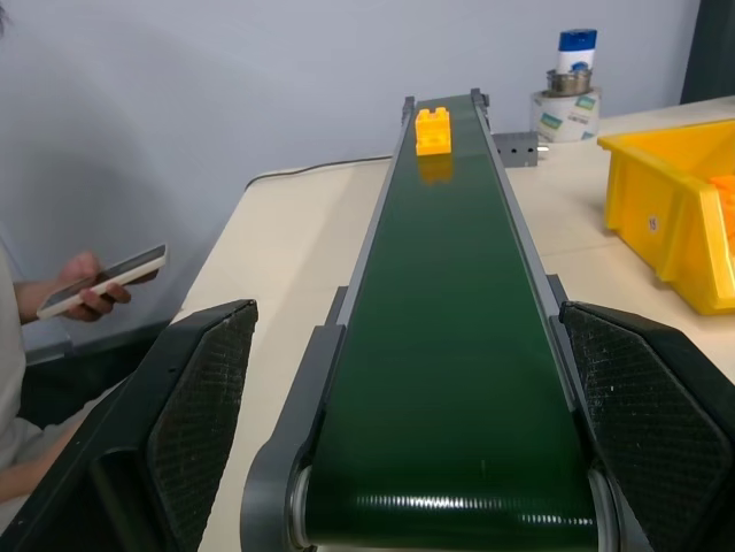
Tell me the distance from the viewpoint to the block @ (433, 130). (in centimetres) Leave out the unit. 40.6
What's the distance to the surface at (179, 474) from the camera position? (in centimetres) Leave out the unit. 6.5
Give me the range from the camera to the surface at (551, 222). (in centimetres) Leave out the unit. 41.9
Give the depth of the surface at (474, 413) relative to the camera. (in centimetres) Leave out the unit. 13.5
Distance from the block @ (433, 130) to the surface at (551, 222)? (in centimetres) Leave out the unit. 13.8
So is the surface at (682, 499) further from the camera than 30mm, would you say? Yes
